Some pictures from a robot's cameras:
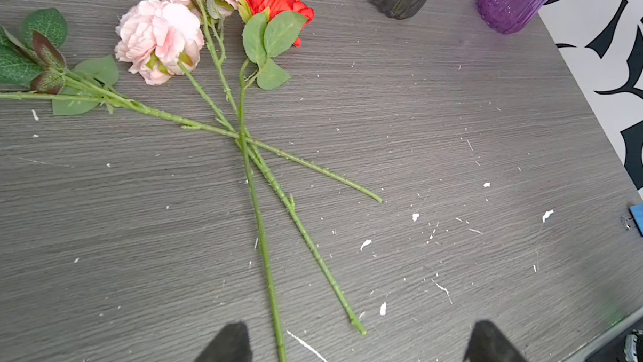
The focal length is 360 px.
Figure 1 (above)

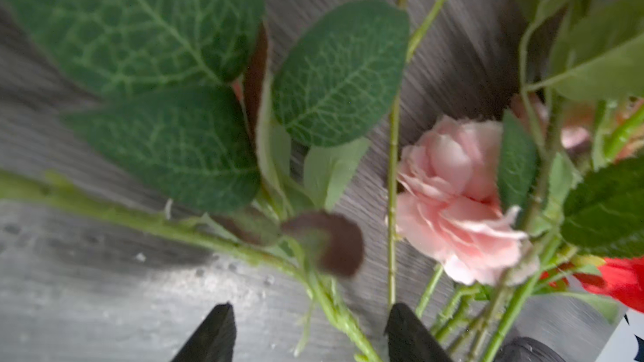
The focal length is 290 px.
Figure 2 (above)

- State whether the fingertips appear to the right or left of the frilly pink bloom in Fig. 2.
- left
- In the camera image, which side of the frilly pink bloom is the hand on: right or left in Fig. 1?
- right
